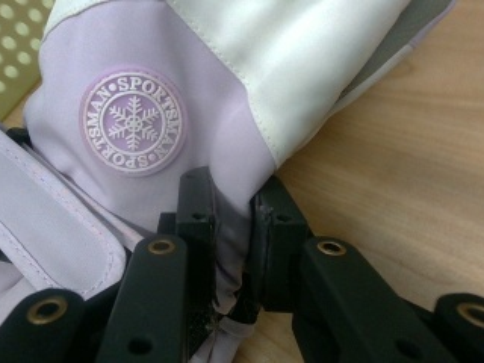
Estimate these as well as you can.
Measure the width of the round snowflake badge from the image.
2.6 cm.
Give me the direct distance from the round snowflake badge located at [133, 121] to the cloth located at [230, 220].
3.7 cm.
depth from camera for the cloth
9.2 cm.
